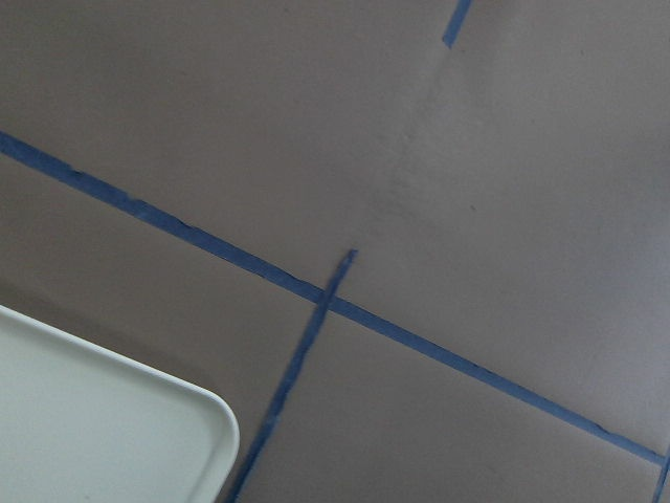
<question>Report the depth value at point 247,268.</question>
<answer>That's 11.7 inches.</answer>
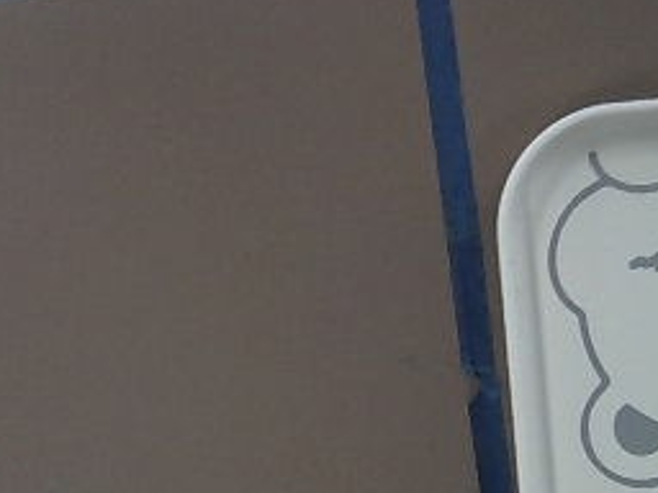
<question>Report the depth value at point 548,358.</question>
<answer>That's 13.7 inches.</answer>
